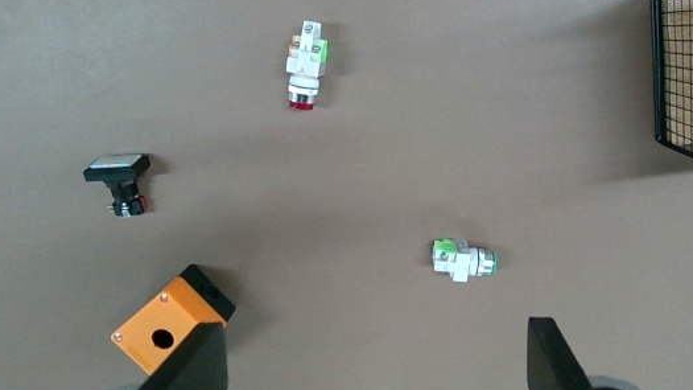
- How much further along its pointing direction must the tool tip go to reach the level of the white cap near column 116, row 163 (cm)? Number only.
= 33.8
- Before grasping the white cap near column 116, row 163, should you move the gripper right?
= No.
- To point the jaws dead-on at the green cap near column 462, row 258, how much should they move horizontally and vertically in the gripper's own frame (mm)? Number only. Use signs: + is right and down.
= +61, +89
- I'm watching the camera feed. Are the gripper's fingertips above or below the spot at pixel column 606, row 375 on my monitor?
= Above.
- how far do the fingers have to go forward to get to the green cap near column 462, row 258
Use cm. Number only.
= 34.4
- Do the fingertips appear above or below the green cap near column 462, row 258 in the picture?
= Below.
